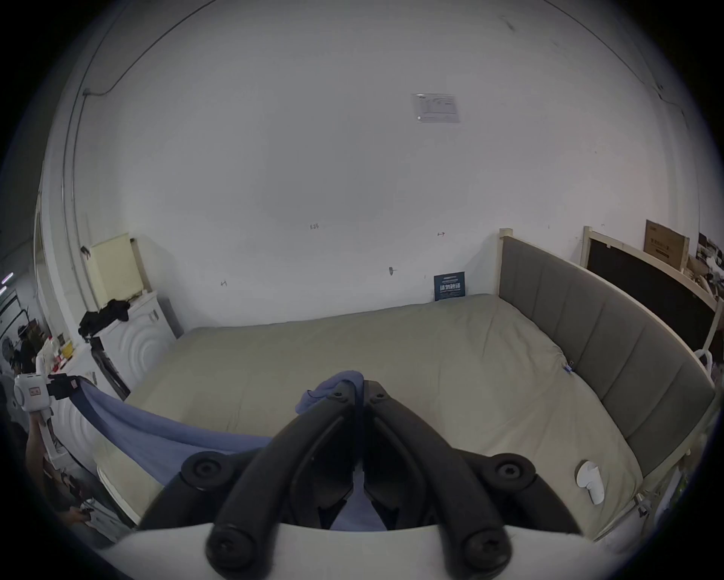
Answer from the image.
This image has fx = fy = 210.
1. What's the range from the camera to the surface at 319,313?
About 117.9 centimeters from the camera.
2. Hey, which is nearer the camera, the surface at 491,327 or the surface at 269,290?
The surface at 491,327.
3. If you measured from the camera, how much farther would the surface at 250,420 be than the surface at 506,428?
15.8 centimeters behind.
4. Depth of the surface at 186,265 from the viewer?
About 107.6 centimeters from the camera.
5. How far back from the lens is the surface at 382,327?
The surface at 382,327 sits about 94.6 centimeters away.
